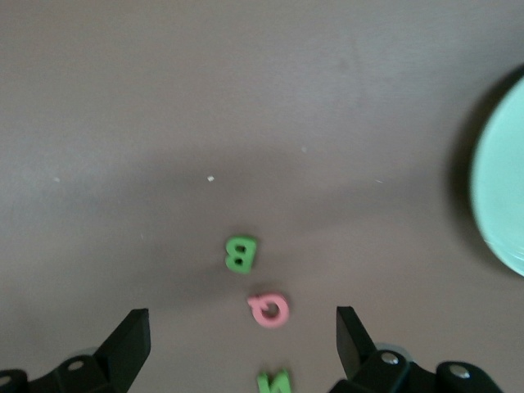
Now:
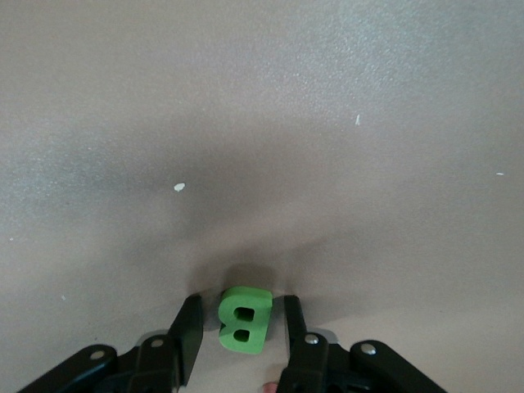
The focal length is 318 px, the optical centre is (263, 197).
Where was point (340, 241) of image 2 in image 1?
[293, 213]
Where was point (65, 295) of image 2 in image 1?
[143, 236]
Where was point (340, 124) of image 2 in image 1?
[294, 151]
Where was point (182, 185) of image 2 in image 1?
[212, 178]
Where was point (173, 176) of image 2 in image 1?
[208, 173]
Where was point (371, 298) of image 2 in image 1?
[310, 246]
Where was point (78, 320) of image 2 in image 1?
[148, 250]
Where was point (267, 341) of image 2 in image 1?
[252, 269]
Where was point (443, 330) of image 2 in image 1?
[351, 268]
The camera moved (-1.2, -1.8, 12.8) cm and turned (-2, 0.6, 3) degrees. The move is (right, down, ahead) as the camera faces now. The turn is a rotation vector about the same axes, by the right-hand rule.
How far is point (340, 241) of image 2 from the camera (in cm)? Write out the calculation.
In image 1: (293, 213)
Lens distortion: small
Without the rotation = (293, 213) rotated by (2, -0.6, -3) degrees = (290, 200)
Parallax in x = 290 - 340 = -50 px
Pixels from centre = 290 - 263 = 27 px
Depth = (focal length * move right - pixels from centre * move ahead) / parallax = (318 * (-1.2) - 27 * 12.8) / (-50) = (-381.6 - 345.6) / (-50) = -727.2 / (-50) = 14.5 cm
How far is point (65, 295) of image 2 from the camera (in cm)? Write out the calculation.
In image 1: (143, 236)
Lens distortion: small
Without the rotation = (143, 236) rotated by (2, -0.6, -3) degrees = (142, 231)
Parallax in x = 142 - 65 = 77 px
Pixels from centre = 142 - 263 = -121 px
Depth = (focal length * move right - pixels from centre * move ahead) / parallax = (318 * (-1.2) - (-121) * 12.8) / 77 = (-381.6 - (-1548.8)) / 77 = 1167.2 / 77 = 15.2 cm
